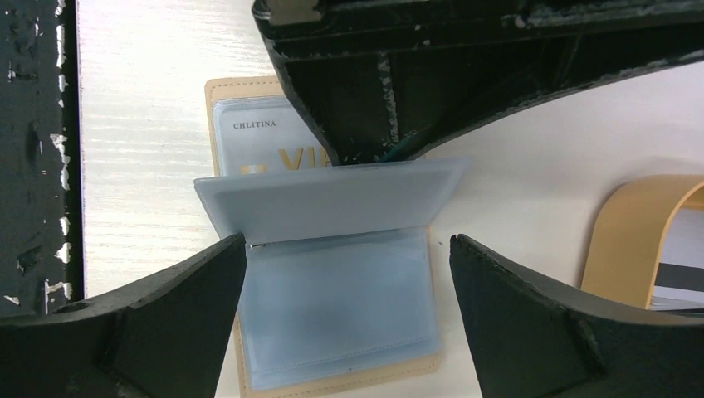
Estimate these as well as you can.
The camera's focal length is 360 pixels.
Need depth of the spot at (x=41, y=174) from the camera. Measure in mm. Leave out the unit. 154
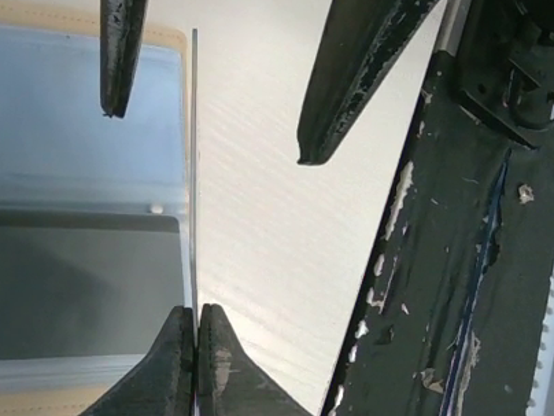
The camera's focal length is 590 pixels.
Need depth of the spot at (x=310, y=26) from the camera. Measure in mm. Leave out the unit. 310
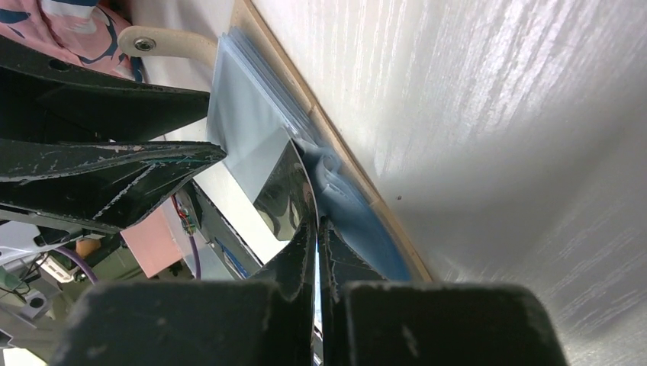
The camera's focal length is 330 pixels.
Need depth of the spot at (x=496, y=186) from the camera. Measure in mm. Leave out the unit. 83
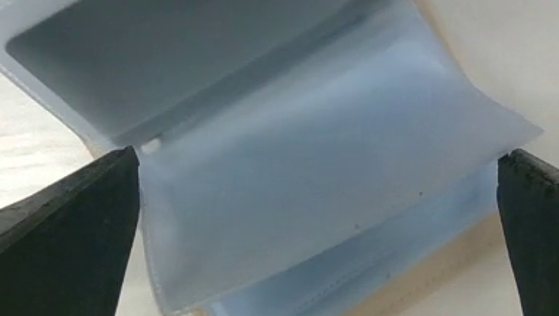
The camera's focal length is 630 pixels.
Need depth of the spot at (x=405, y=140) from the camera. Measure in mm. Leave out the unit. 167
